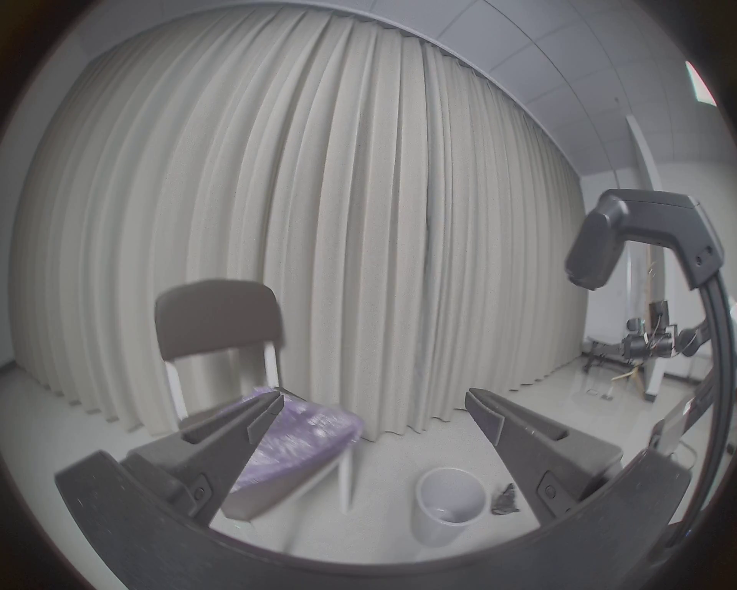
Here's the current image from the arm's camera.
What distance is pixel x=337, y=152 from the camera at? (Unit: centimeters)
78.7 cm
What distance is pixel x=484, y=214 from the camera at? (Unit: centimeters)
109.4 cm
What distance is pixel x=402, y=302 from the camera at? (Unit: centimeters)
95.2 cm
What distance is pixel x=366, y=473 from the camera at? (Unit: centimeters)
70.5 cm
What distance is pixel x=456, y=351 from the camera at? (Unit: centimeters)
106.3 cm
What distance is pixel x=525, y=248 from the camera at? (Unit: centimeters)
126.3 cm
